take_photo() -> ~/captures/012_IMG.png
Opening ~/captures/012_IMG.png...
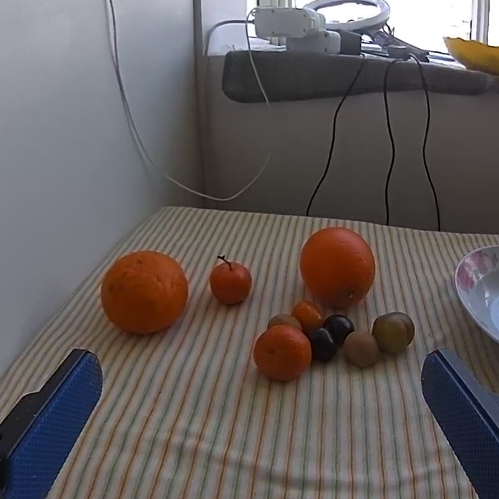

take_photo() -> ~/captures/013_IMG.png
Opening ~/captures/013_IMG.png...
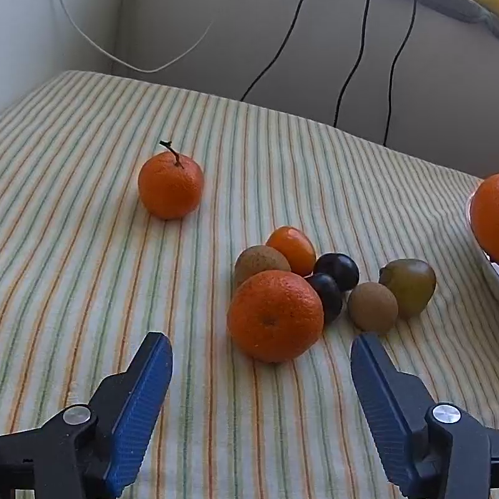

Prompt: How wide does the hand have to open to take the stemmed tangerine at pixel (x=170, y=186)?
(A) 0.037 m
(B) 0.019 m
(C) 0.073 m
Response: A

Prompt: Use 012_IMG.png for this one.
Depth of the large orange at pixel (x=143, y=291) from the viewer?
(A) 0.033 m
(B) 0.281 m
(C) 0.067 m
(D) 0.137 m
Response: B

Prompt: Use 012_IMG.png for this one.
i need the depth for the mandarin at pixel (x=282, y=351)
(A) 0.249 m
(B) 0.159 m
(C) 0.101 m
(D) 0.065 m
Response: A

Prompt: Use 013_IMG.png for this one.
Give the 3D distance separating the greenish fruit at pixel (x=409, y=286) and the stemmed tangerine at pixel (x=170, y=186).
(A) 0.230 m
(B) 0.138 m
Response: B

